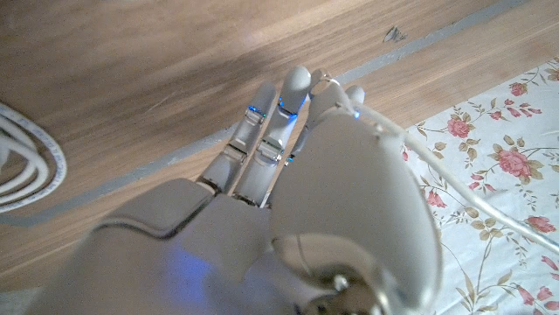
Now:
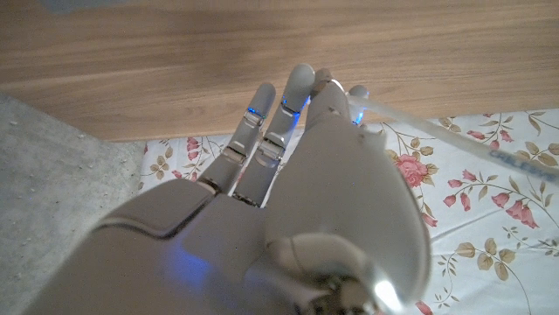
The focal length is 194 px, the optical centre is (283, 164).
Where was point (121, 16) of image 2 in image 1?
[101, 202]
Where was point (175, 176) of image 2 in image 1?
hidden
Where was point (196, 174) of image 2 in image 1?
hidden
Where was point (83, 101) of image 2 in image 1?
[53, 264]
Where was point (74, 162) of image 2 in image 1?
out of view
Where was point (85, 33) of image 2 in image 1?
[63, 224]
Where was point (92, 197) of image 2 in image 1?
out of view
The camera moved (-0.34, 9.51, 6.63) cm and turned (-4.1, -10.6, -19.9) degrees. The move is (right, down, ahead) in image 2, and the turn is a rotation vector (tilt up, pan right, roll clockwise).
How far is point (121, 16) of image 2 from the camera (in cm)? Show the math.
Same point in image 1: (101, 202)
Lens distortion: small, but non-square pixels can throw off triangulation
Estimated depth ≈ 19.7 cm
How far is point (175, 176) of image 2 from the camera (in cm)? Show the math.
Same point in image 1: hidden, so can't triangulate
Estimated depth ≈ 43.7 cm
